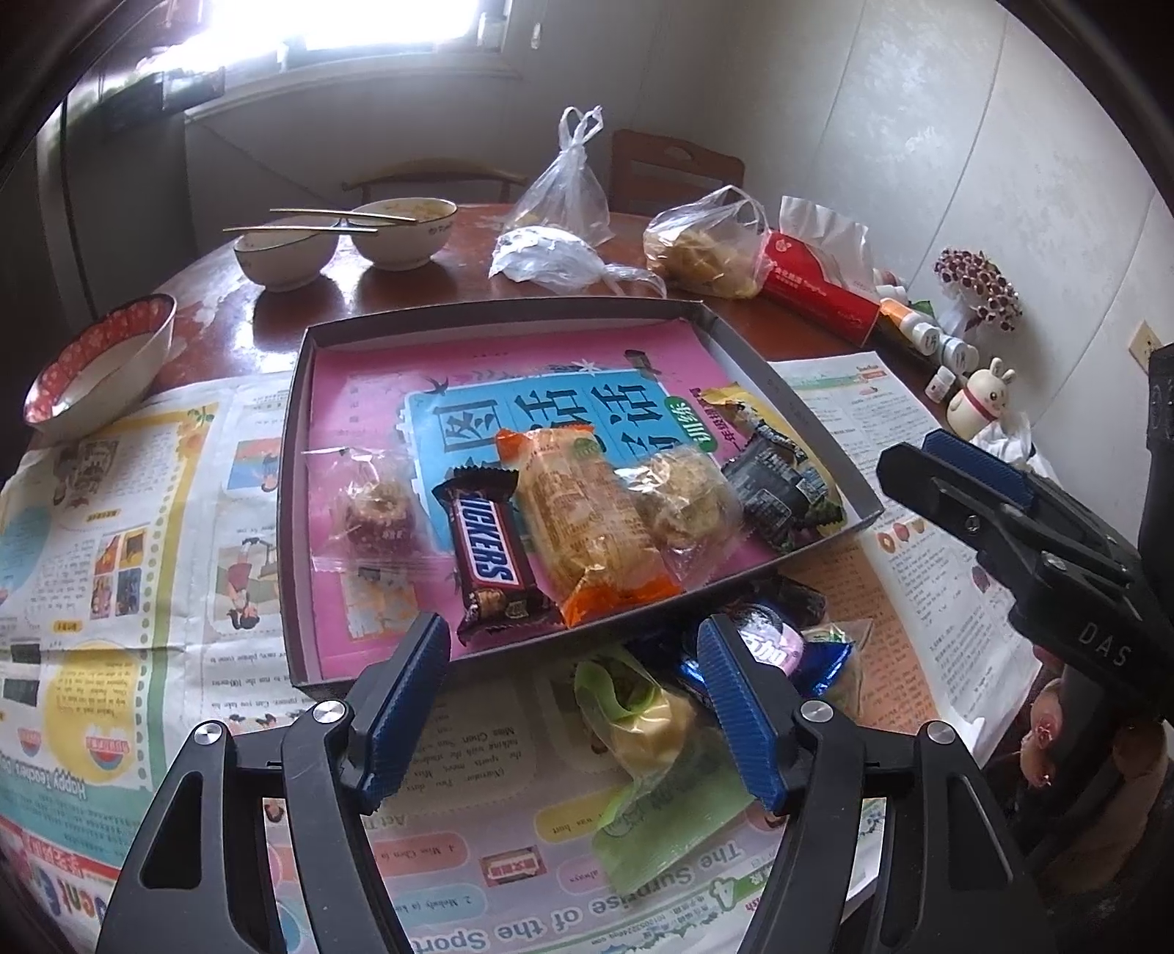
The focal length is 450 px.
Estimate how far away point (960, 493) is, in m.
0.101
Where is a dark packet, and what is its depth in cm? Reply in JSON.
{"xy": [778, 492], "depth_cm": 21.4}
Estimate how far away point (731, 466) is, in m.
0.240
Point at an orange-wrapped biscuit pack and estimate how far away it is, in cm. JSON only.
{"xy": [588, 522], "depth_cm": 18.2}
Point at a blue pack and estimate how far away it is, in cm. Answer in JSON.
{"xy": [771, 646], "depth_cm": 15.8}
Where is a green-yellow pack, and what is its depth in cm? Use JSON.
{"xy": [646, 727], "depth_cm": 14.2}
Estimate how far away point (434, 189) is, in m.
0.967
